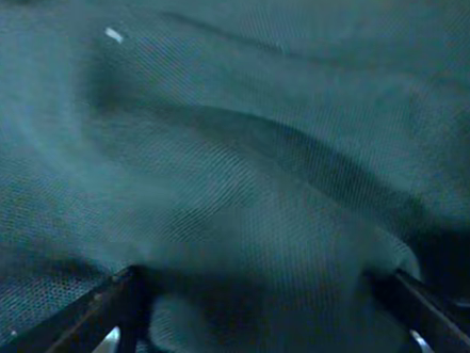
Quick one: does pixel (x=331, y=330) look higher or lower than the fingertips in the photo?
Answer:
Lower.
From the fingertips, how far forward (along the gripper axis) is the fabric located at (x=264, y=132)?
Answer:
0.9 inches.
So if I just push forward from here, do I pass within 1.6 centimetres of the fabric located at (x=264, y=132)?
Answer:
No.
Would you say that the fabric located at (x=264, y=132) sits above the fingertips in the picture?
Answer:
Yes.
